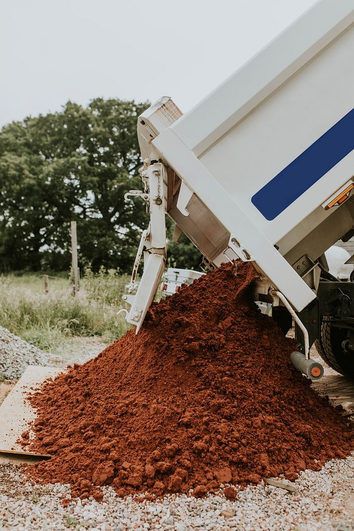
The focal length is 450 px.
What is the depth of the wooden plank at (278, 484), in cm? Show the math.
Opposite edges: (263, 479), (297, 490)
Real size ≈ 20.4 cm
Apparent size = √((297 - 263)² + (490 - 479)²) = 36 px
Distance from the camera = focal length · real size / apparent size = 450 · 20.4 / 36 = 255.0 cm
